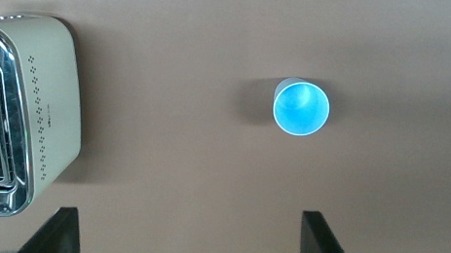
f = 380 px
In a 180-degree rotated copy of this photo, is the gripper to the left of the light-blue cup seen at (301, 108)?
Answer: no
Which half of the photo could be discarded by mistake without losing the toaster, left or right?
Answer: right
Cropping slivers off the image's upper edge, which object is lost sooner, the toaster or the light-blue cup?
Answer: the toaster
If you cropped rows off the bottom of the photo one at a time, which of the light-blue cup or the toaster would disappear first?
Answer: the light-blue cup
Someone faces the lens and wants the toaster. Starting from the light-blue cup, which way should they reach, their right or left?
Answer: right
